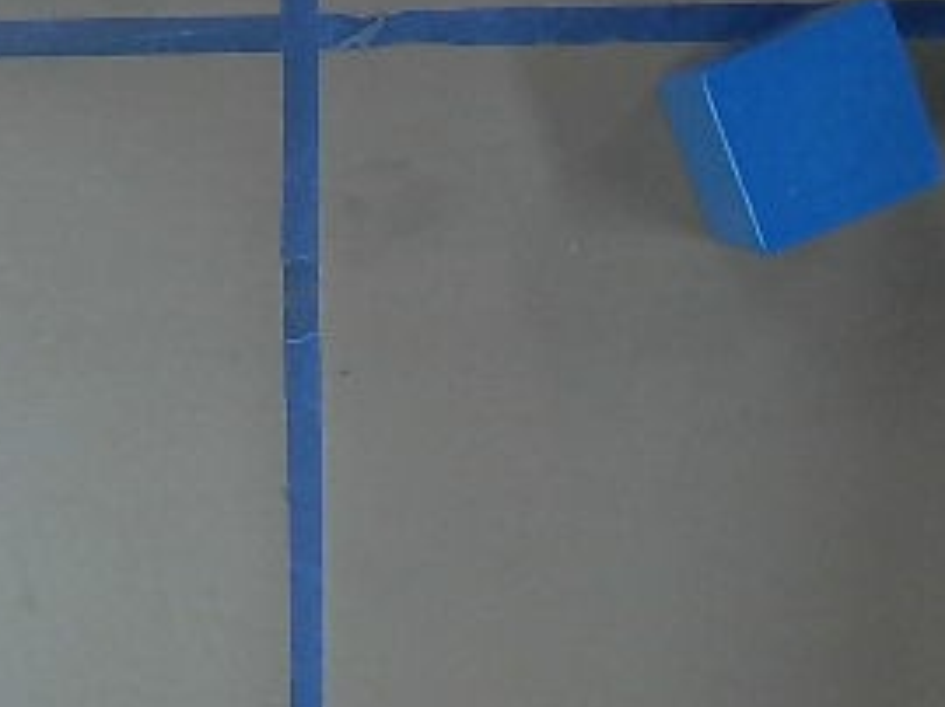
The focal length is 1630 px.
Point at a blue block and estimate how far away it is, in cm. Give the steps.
Location: (806, 134)
Opposite edges: (769, 40), (843, 225)
Span in the image = √((843 − 769)² + (225 − 40)²) = 199 px
Physical span ≈ 5.0 cm
Distance = focal length × physical span ÷ span in the image = 1630 × 5.0 ÷ 199 = 41.0 cm
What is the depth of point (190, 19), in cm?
44.9
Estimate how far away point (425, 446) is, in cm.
47.5
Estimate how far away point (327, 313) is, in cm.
46.7
